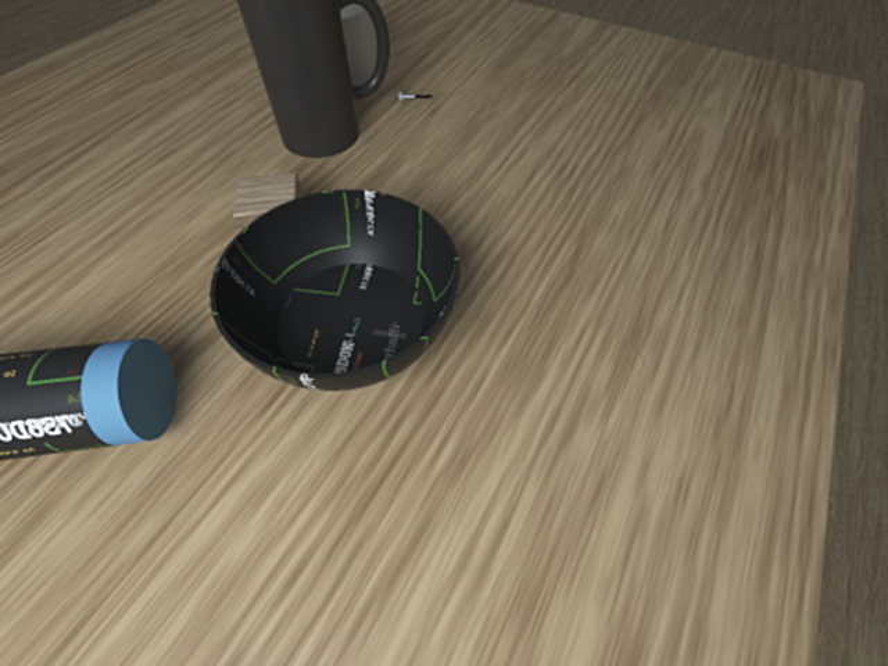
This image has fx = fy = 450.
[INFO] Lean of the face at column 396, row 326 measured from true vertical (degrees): 90 deg
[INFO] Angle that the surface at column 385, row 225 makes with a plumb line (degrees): 21 deg
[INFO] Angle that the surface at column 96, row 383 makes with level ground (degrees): 19 deg
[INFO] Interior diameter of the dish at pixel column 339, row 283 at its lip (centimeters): 12.4 centimetres
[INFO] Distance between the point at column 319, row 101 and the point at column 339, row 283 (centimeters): 14.9 centimetres
